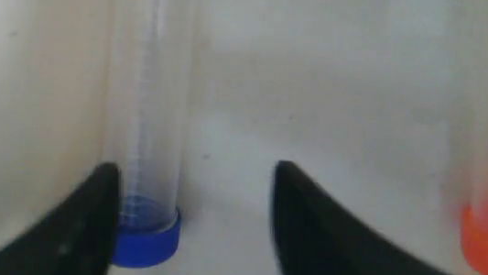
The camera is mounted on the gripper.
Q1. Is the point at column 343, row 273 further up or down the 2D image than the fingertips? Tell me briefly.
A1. The point at column 343, row 273 is further down in the 2D image.

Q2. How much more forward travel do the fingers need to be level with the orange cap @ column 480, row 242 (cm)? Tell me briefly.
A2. Looks like 1.1 cm.

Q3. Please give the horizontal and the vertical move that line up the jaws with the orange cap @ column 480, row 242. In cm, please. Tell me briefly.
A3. About 8.7 cm right and 2.5 cm down.

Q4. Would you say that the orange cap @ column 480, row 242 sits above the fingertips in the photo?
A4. No.

